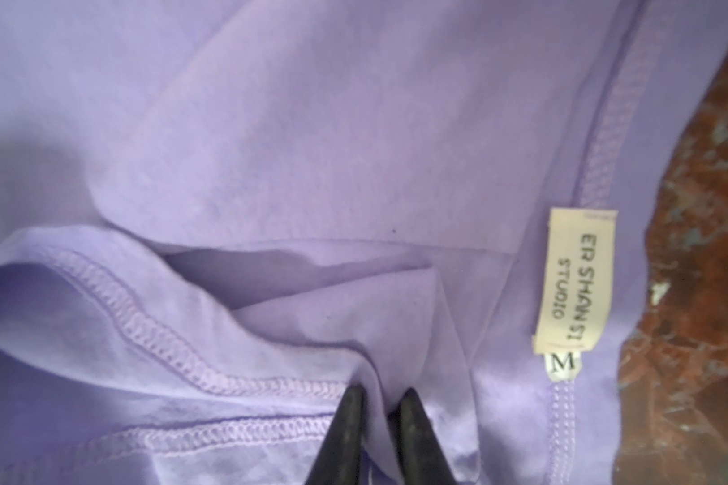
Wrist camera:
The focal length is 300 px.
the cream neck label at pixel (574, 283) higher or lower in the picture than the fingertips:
higher
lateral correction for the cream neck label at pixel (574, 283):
right
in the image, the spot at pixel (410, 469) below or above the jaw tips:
below
